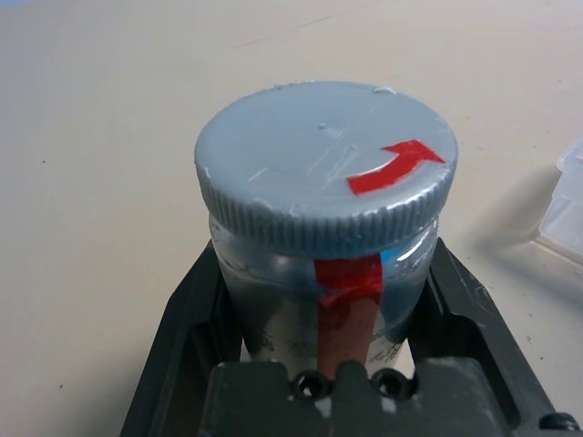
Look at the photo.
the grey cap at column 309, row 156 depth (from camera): 6.5 cm
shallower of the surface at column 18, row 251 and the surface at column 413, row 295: the surface at column 413, row 295
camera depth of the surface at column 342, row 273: 6.5 cm
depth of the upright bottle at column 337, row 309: 7.1 cm
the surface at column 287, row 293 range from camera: 7.0 cm
